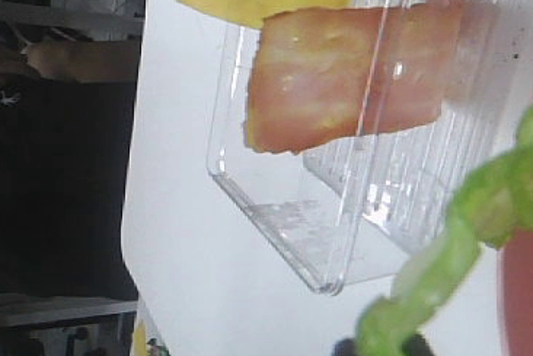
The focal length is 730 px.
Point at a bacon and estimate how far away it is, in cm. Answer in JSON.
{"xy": [310, 73], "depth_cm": 22.3}
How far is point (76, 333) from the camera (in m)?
3.494
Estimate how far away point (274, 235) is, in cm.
30.5
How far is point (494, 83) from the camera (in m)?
0.262
